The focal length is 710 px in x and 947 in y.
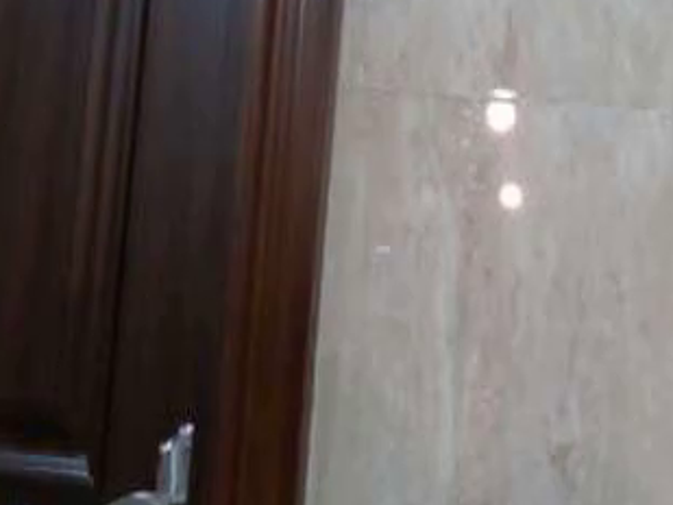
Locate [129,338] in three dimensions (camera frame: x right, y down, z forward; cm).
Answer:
(-14.8, 4.9, 56.2)

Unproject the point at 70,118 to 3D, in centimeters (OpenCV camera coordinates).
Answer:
(-19.5, -7.3, 60.1)

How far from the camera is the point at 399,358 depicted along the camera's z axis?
0.41 m

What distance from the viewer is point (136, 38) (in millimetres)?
597

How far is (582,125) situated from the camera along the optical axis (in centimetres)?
40.6

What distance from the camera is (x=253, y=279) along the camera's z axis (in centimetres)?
43.0

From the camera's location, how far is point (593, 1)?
1.365 ft

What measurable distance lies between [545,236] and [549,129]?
48 millimetres

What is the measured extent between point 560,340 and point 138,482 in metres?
0.32

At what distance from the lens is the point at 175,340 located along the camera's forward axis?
0.55m

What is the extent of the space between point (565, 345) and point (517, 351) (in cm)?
2.8

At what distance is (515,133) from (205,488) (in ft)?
0.78

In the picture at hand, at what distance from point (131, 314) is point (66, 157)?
0.11m

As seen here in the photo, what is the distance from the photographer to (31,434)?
0.57 m

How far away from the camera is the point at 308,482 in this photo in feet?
1.37

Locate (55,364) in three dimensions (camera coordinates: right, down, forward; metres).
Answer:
(-0.203, 0.065, 0.575)

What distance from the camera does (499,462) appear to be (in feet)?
1.28

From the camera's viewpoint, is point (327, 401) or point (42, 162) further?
point (42, 162)

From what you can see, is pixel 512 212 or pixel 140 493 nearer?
pixel 512 212

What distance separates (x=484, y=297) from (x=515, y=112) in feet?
0.28

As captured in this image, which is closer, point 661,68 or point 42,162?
point 661,68
